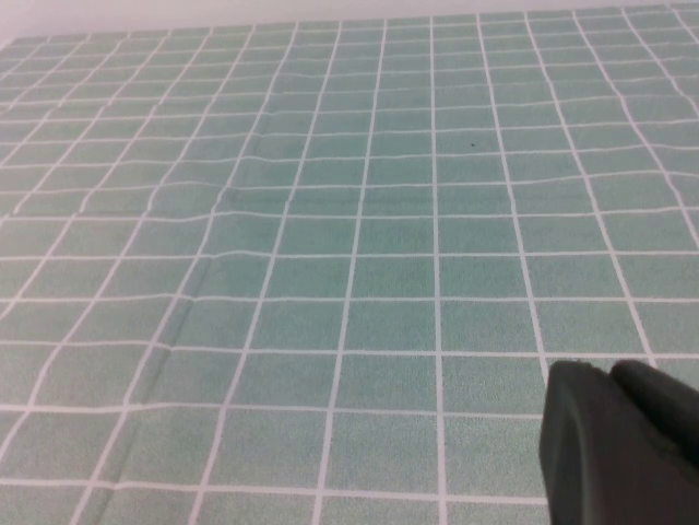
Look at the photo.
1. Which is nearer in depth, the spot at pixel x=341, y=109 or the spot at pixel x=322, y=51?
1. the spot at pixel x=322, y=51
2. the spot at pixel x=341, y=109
2
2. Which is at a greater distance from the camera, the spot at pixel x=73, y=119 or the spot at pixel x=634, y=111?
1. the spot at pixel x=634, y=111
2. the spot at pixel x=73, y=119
2
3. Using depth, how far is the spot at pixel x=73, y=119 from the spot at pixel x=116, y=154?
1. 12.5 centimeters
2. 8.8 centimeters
2
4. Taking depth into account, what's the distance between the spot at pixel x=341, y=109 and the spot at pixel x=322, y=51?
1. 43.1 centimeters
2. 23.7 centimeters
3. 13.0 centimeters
3
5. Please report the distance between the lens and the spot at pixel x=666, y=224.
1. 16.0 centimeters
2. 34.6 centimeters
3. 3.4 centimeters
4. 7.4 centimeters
2
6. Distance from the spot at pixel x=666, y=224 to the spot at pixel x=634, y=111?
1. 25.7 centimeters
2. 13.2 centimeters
2
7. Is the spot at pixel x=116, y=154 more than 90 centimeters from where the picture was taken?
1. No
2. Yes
1
